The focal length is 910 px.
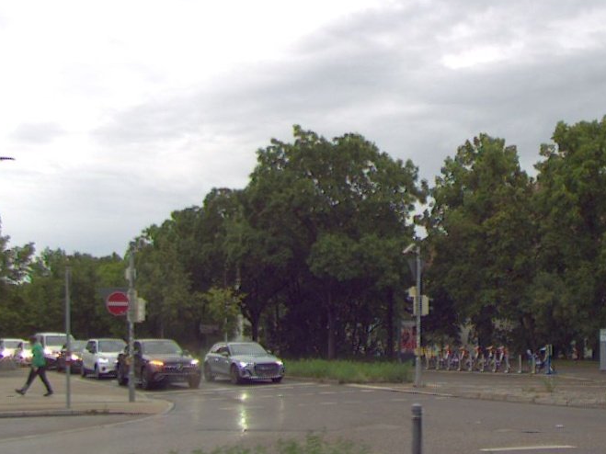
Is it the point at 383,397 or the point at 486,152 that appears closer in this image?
the point at 383,397

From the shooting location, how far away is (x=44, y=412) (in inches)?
712

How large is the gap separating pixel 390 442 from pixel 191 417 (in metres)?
5.53

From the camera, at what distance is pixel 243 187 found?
54.9 metres

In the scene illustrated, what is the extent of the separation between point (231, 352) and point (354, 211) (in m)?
22.5

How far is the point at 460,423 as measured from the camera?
14.8 meters

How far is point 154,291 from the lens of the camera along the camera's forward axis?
5130 centimetres

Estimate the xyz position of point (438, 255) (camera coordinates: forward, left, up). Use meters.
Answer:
(53.86, -8.13, -1.67)

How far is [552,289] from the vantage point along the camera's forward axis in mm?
43954

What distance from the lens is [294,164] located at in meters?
53.8

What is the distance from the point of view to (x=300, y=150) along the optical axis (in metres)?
53.3

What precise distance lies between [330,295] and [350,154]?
28.8 feet

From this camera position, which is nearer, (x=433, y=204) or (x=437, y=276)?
(x=437, y=276)

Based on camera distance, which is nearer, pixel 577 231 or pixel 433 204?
pixel 577 231

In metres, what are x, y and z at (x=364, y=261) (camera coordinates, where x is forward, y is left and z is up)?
(49.64, -3.44, -1.84)

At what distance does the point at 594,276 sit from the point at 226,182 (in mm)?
30320

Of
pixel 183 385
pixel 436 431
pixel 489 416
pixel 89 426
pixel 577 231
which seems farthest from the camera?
pixel 577 231

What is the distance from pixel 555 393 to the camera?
20.7 meters

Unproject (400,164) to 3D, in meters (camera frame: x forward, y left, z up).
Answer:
(53.62, -5.79, 3.45)

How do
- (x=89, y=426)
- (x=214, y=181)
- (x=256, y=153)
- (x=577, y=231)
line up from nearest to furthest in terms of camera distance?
(x=89, y=426) → (x=577, y=231) → (x=256, y=153) → (x=214, y=181)

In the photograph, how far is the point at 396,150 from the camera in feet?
176

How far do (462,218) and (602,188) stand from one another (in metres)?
7.61

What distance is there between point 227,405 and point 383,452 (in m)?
8.67
